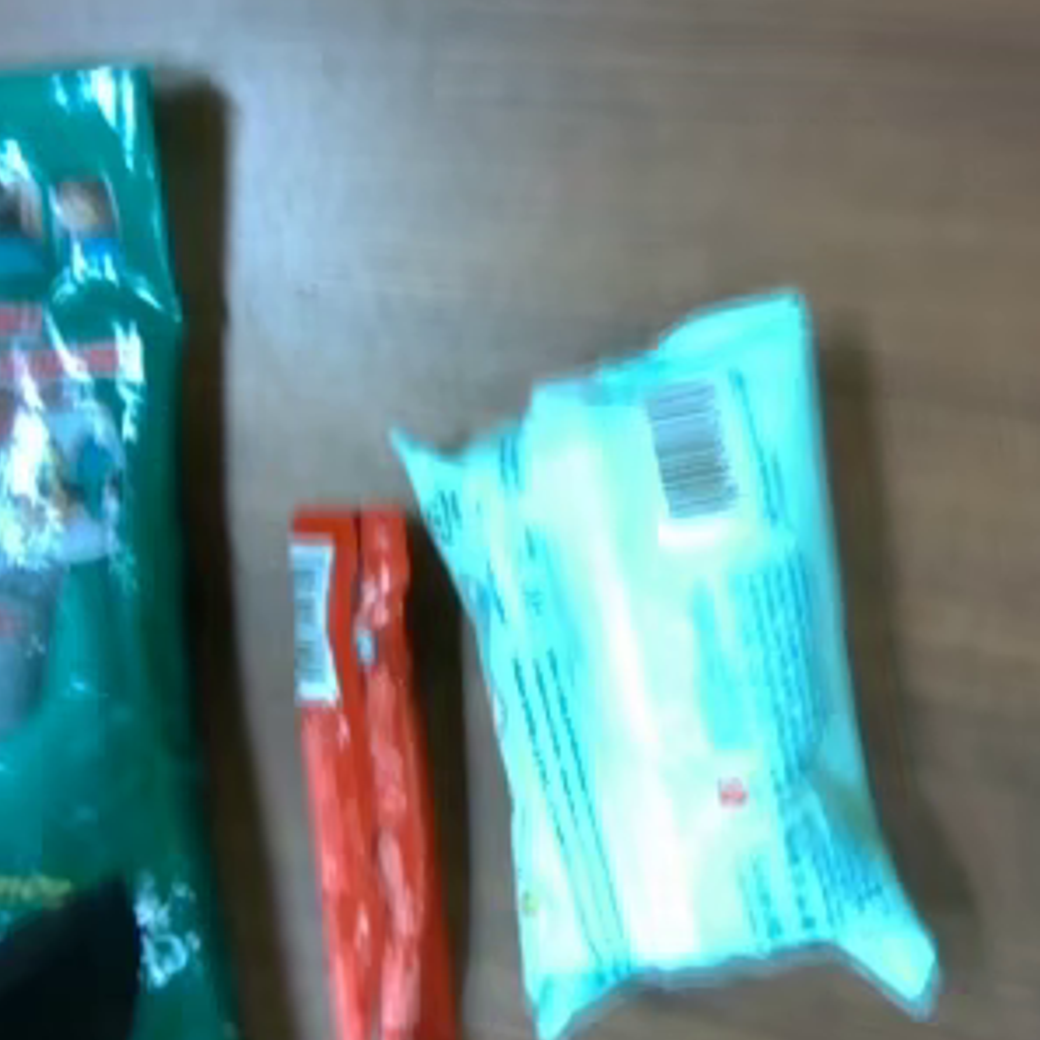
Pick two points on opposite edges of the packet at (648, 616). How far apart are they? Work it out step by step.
True size ≈ 10.9 cm
Opposite edges: (599, 368), (720, 972)
Size in pixels = √((720 - 599)² + (972 - 368)²) = 616 px
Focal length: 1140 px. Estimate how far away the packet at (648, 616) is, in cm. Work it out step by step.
Distance = focal length · true size / size in pixels = 1140 · 10.9 / 616 = 20.2 cm
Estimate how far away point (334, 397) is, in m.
0.238
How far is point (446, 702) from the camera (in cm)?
23.9
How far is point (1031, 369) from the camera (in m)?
0.207
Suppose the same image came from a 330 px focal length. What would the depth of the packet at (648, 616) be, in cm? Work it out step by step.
Distance = focal length · true size / size in pixels = 330 · 10.9 / 616 = 5.8 cm
